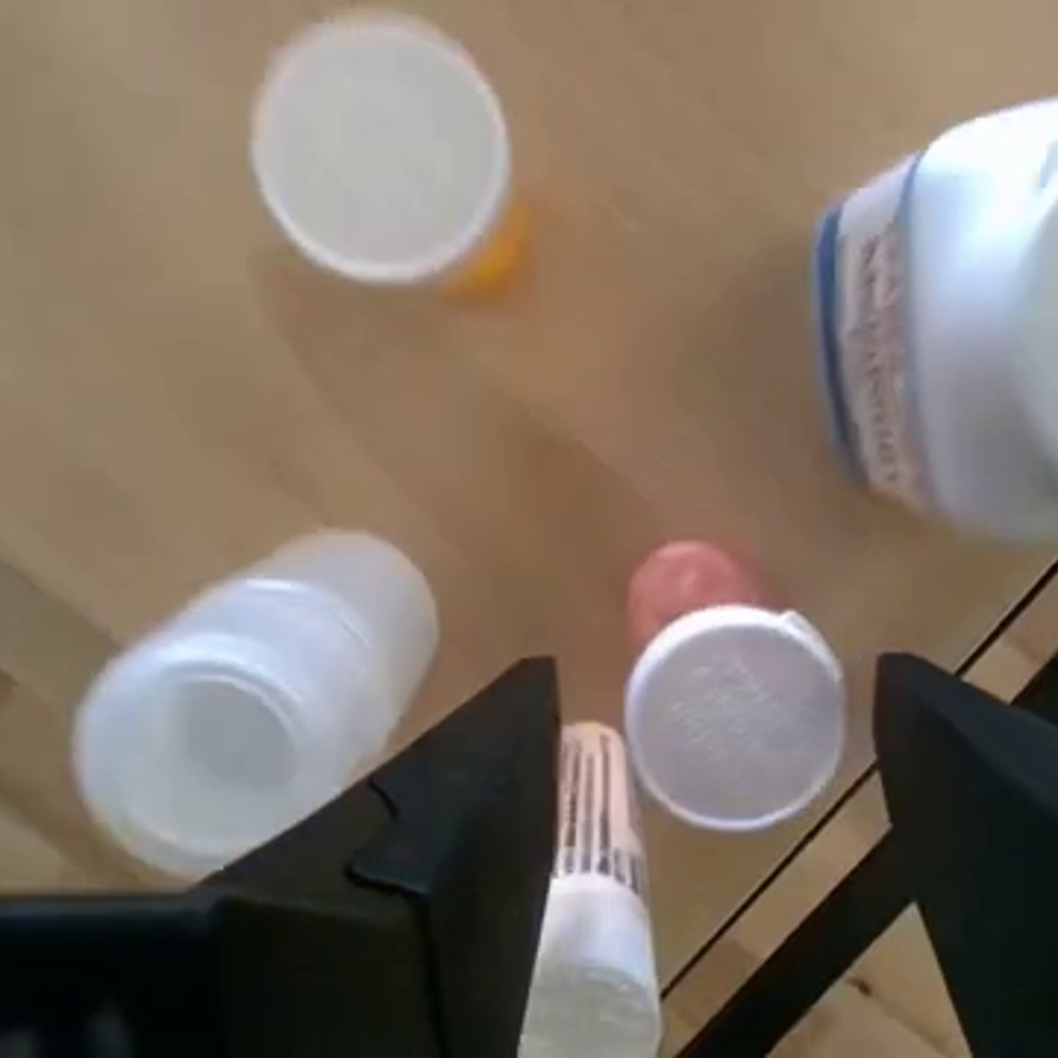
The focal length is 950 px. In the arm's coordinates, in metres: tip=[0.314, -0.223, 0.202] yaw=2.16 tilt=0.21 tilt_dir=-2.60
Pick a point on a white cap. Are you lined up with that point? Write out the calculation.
White cap: at (733, 709)
Where the gripper would land: (731, 691)
Gap right in the picture ≈ -0.001 m
Gap up in the picture ≈ -0.001 m
Picture right, in the arm's axes = (cos(yaw), sin(yaw)) = (cos(2.16), sin(2.16)) = (-0.556, 0.831)
Picture up, in the arm's axes = (-sin(yaw), cos(yaw)) = (-0.831, -0.556)
Move = gap right × picture right + gap up × picture up = -0.001 × (-0.556, 0.831) + (-0.001) × (-0.831, -0.556) = (0.001, 0.000) m
Goal = tip + move = (0.314, -0.223) + (0.001, 0.000) = (0.315, -0.223) m
Length of the move = √(0.001² + 0.000²) = 0.001 m
Lined up (within 0.02 m)? 0.001 < 0.02, so yes
